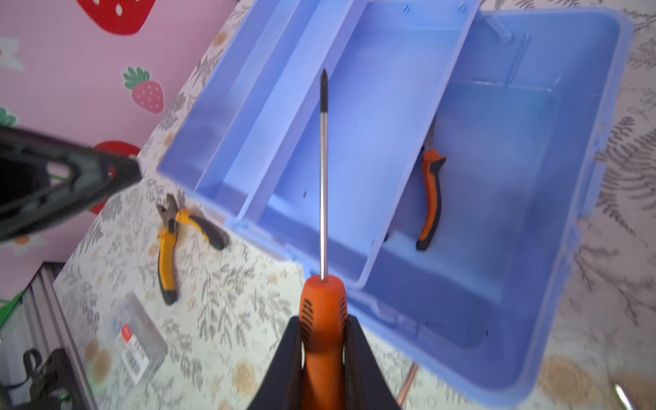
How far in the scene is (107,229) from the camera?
17.57 inches

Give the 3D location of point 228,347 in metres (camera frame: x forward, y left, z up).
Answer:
(0.273, 0.114, -0.164)

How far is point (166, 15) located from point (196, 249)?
1.606ft

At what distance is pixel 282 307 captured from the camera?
26.3 centimetres

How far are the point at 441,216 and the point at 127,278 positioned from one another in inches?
18.92

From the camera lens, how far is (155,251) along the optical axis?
375 millimetres

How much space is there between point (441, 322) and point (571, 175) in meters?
0.138

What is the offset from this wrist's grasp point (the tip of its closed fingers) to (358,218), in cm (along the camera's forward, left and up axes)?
(8.4, -2.8, 3.7)

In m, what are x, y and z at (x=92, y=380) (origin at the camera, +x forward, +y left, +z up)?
(0.339, 0.342, -0.250)

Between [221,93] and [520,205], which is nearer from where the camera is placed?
[520,205]

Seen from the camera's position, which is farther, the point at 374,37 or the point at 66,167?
the point at 374,37

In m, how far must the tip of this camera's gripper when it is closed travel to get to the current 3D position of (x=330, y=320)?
0.017

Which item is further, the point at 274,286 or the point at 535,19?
the point at 274,286

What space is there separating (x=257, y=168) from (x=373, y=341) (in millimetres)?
183

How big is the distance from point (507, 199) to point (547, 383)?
0.440ft

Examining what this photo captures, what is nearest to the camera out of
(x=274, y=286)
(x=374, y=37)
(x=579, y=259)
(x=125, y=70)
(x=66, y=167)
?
(x=66, y=167)

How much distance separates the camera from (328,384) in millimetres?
62

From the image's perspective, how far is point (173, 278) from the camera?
13.44 inches

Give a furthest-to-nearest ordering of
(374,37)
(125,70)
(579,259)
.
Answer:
(125,70)
(374,37)
(579,259)

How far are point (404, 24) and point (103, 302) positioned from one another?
0.571 meters

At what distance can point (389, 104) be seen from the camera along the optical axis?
0.201m

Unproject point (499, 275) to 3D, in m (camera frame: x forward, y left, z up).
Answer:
(0.196, -0.149, -0.060)

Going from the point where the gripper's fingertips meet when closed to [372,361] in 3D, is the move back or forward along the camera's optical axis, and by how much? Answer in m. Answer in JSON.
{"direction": "back", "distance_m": 0.028}

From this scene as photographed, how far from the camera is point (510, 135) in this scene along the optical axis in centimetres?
22.6

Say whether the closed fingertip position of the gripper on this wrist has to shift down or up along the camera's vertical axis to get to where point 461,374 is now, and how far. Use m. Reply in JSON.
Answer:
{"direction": "down", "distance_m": 0.047}

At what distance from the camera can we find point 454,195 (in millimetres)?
227

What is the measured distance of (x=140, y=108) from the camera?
0.519m
